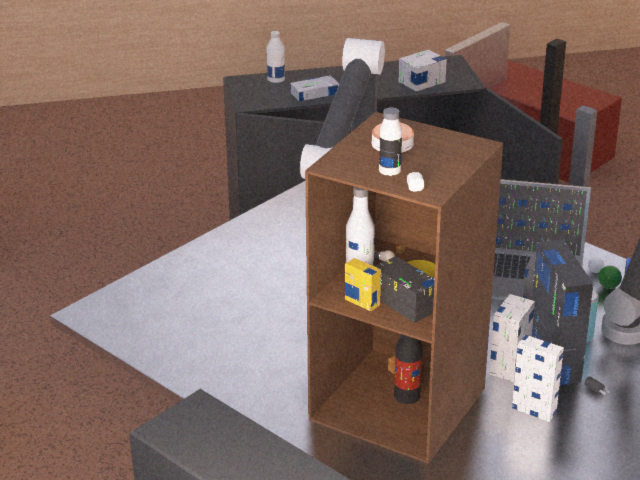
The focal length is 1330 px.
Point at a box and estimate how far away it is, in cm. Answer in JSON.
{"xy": [537, 377], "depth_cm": 291.6}
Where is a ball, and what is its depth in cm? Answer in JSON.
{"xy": [609, 277], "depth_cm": 337.0}
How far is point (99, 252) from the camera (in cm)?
529.6
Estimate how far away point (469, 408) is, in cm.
299.5
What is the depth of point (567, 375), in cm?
305.6
